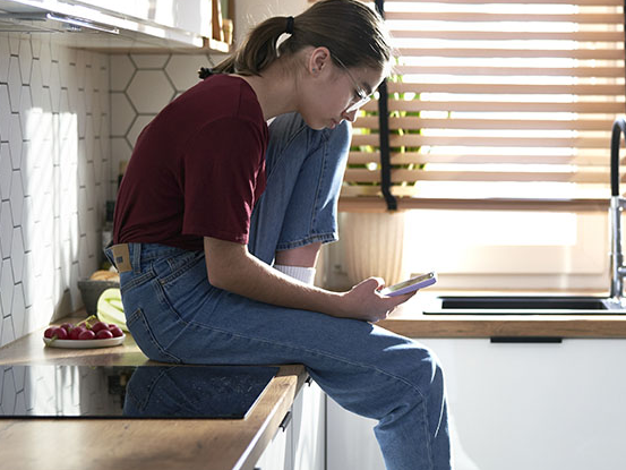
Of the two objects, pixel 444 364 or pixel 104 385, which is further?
pixel 444 364

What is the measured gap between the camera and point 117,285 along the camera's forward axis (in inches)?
111

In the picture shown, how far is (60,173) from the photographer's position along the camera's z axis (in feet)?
9.46

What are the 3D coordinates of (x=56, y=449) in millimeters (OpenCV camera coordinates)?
(-321, 269, 1627)

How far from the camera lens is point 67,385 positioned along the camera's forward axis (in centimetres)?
207

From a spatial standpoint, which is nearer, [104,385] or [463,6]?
[104,385]

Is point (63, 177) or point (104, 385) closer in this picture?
point (104, 385)

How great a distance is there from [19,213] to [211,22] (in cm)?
66

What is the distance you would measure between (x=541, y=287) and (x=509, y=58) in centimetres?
60

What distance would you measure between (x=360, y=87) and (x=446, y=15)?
106 cm

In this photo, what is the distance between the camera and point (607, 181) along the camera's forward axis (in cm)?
322

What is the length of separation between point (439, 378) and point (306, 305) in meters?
0.26

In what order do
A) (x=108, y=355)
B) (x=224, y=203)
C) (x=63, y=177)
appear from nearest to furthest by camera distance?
1. (x=224, y=203)
2. (x=108, y=355)
3. (x=63, y=177)

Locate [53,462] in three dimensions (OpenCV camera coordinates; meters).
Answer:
(-0.31, 0.27, 1.56)

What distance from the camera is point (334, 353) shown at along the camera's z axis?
84.2 inches

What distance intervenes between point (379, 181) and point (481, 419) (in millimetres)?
775

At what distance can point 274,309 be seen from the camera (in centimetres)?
218

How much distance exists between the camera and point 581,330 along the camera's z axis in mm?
2692

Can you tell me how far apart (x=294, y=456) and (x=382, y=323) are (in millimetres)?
525

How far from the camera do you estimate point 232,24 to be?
326 cm

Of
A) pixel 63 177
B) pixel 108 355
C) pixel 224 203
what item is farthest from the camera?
pixel 63 177

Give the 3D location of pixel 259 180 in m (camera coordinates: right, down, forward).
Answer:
(-0.09, -0.09, 2.22)

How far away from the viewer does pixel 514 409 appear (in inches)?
108
